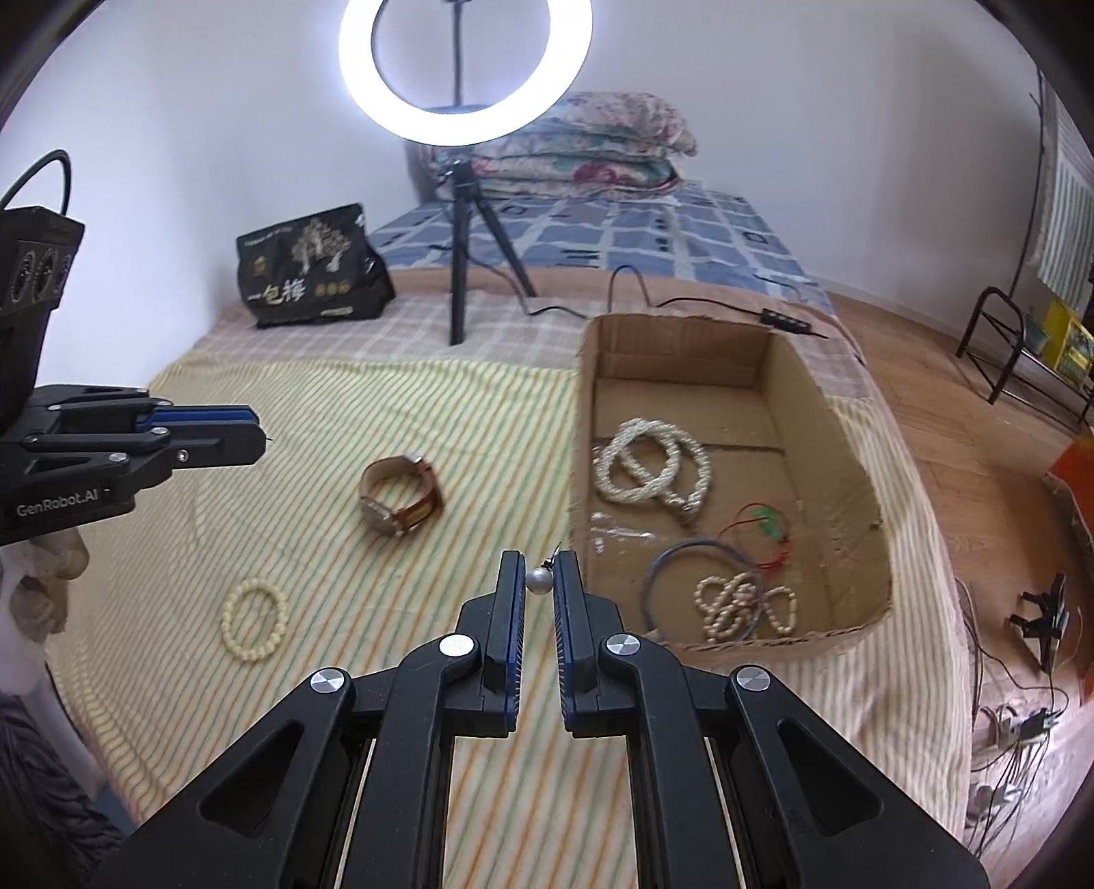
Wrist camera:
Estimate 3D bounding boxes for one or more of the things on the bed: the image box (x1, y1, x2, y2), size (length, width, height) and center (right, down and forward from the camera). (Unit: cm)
brown wristwatch: [358, 453, 443, 537]; [6.1, 5.3, 1.9]; [-10.0, 3.2, 27.2] cm

